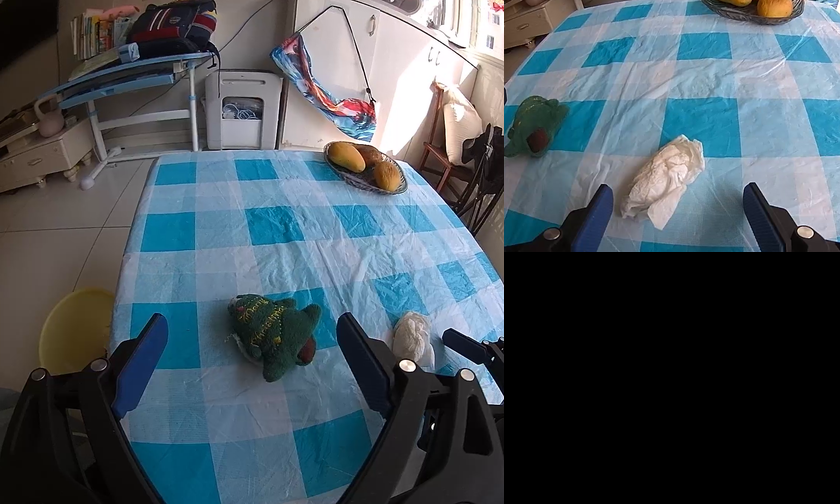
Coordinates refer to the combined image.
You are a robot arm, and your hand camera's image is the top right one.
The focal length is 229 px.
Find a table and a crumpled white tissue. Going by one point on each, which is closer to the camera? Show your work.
Table: at (770, 74), depth ≈ 18.8 cm
Crumpled white tissue: at (664, 178), depth ≈ 11.9 cm
Depths: 11.9 < 18.8
Closer: crumpled white tissue
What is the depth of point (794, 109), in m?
0.159
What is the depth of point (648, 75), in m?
0.206
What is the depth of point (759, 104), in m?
0.167
